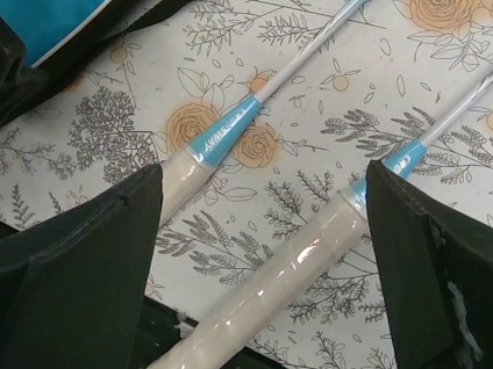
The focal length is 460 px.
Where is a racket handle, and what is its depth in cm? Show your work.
Position in the image: (233, 324)
Edges: (239, 286), (270, 320)
Apparent size = sqrt((270 - 239)**2 + (320 - 286)**2) = 46 px
Real size ~ 2.5 cm
Depth = focal length * real size / apparent size = 460 * 2.5 / 46 = 25.0 cm
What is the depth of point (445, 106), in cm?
25.8
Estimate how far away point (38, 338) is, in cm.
7.0
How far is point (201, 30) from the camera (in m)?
0.30
